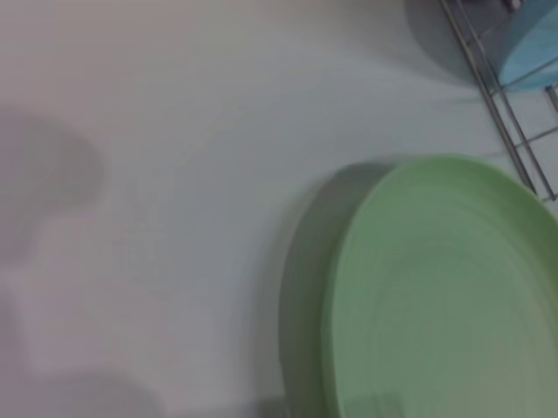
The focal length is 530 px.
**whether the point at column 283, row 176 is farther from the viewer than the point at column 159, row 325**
Yes.

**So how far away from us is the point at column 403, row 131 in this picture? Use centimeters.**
26.4 cm.

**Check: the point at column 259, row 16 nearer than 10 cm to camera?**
No.

